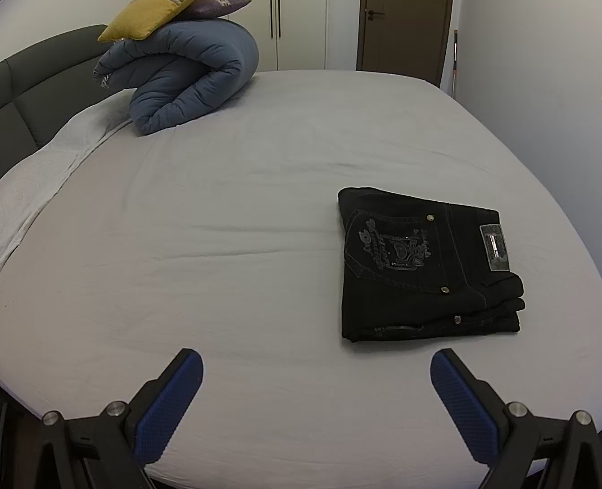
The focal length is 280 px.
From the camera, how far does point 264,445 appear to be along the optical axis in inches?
8.43

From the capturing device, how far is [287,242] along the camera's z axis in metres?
0.400

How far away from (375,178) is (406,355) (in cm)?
34.2

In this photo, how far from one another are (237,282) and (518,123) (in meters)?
2.080

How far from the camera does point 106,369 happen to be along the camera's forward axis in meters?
0.267

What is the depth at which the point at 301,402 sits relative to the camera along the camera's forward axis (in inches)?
9.62

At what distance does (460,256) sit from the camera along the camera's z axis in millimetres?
334

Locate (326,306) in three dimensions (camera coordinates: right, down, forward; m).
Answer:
(0.030, 0.074, 0.324)

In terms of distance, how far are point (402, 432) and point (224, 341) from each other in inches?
8.64

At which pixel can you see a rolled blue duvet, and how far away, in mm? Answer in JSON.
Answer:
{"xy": [185, 79], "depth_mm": 782}

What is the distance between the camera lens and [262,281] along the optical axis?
354 mm

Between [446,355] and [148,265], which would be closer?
[446,355]

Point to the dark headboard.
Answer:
(10,93)

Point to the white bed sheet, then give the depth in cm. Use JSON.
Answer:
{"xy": [226, 237], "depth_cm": 41.6}

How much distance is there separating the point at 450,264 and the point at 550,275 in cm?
22.6

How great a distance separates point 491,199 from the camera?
0.462 m

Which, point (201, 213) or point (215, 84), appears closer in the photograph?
point (201, 213)

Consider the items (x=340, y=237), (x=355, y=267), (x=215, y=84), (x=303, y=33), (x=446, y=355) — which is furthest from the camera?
(x=303, y=33)

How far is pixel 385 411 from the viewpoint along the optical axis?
0.230 m

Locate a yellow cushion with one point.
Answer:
(163, 5)

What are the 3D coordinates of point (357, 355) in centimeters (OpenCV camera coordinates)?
(6.1, 12.0, 27.7)

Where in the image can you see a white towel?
[23,196]
